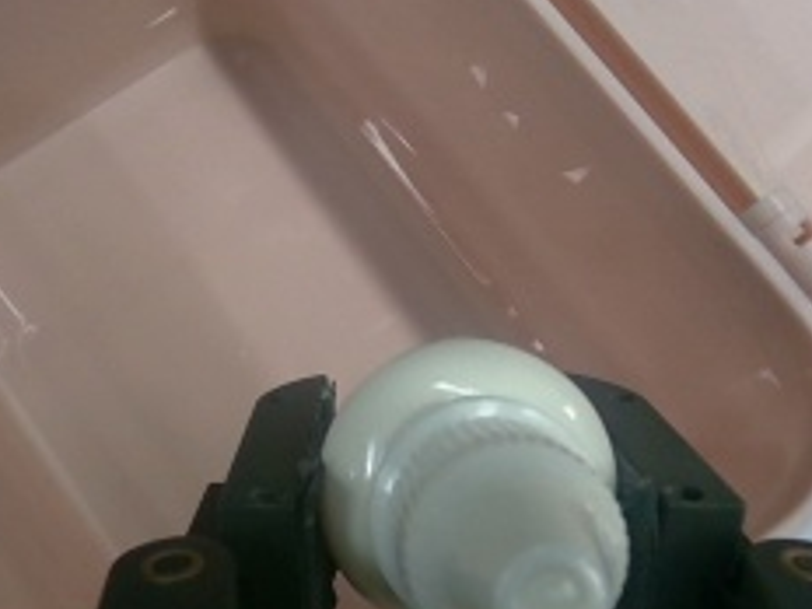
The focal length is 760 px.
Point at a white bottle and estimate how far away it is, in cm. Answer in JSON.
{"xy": [460, 495], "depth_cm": 7.3}
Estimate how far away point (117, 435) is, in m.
0.244
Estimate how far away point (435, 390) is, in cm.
8.5
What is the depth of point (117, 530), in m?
0.239
